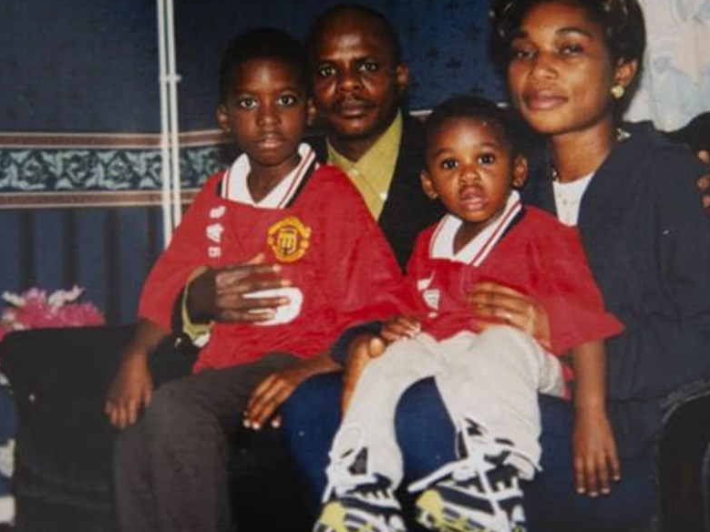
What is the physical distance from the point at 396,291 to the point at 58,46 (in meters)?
1.36

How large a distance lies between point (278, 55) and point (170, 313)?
42 centimetres

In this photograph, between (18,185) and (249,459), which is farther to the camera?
(18,185)

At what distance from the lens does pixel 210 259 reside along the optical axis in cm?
166

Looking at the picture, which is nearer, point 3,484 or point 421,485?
point 421,485

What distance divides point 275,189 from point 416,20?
0.61 m

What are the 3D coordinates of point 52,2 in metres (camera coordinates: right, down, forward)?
(-0.68, -0.59, 2.53)

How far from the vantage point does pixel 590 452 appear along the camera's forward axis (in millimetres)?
1278

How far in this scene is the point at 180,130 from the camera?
100 inches

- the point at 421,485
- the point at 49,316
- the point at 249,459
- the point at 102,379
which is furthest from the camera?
the point at 49,316

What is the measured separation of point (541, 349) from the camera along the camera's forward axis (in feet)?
4.34

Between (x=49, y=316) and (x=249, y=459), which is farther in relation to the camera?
(x=49, y=316)

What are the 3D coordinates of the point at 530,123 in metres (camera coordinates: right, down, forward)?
(0.23, -0.19, 1.51)

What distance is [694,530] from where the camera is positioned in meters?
1.25

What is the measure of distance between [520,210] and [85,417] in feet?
3.18

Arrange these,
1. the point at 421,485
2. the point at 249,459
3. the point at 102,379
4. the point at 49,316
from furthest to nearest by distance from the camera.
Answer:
1. the point at 49,316
2. the point at 102,379
3. the point at 249,459
4. the point at 421,485

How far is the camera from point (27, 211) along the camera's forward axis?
2.56 meters

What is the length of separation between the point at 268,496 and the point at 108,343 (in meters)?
0.67

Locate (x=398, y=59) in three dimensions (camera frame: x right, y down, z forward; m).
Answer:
(0.06, -0.30, 1.68)

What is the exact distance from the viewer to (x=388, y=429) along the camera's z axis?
4.23 feet

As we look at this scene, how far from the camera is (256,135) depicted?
1594 mm

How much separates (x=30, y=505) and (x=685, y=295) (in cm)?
140

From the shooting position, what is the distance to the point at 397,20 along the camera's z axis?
208cm
